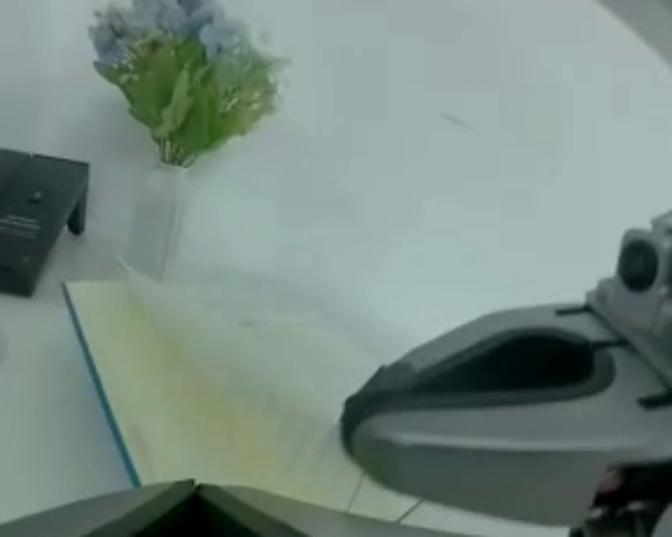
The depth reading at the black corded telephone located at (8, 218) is 23 cm.
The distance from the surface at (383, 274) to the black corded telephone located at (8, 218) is 49 cm.
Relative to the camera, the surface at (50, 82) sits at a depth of 37 cm.
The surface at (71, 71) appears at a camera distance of 38 cm.
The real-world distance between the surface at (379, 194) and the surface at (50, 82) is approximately 51 cm.
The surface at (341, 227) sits 52 cm from the camera.
